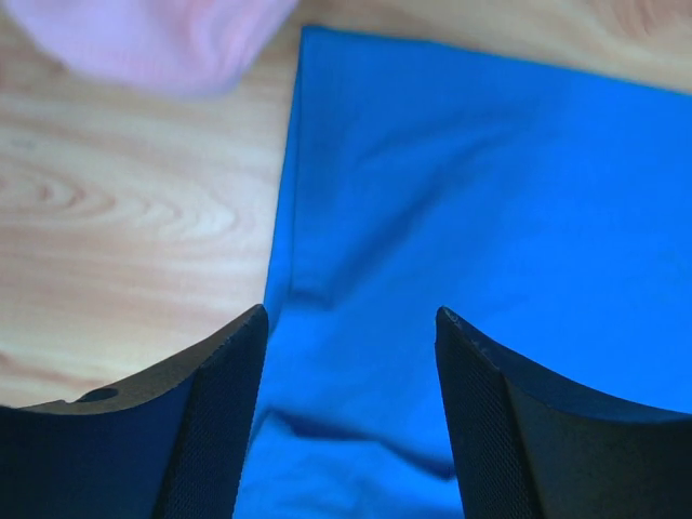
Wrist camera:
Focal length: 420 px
**Question:** Suppose you drive the end effector forward by 4cm. Would you still come up short of the light pink t-shirt at <151, 43>? Answer yes or no.
**Answer:** Yes

**Question:** Lateral offset, tool tip to the light pink t-shirt at <151, 43>? [cm]
**Answer:** Left: 6.7cm

